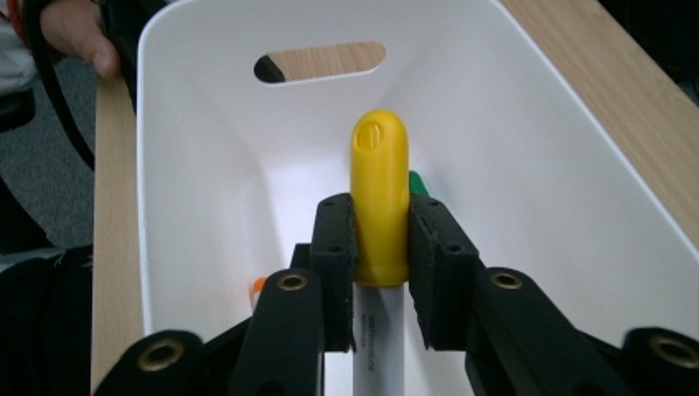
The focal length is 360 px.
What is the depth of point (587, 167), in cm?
16.2
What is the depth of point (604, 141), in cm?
15.1
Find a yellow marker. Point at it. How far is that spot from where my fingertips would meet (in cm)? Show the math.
Where the fingertips would meet: at (377, 219), depth ~ 11.2 cm
Yellow marker: at (379, 192), depth ~ 9.9 cm
Forward = object depth - fingertip depth = 9.9 - 11.2 = -1.3 cm
Right of the fingertips ~ 0.0 cm
Down from the fingertips ~ -0.8 cm
Total distance = sqrt(forward**2 + right**2 + down**2) = sqrt((-1.3)**2 + 0.0**2 + (-0.8)**2) = 1.5 cm
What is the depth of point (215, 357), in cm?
6.3
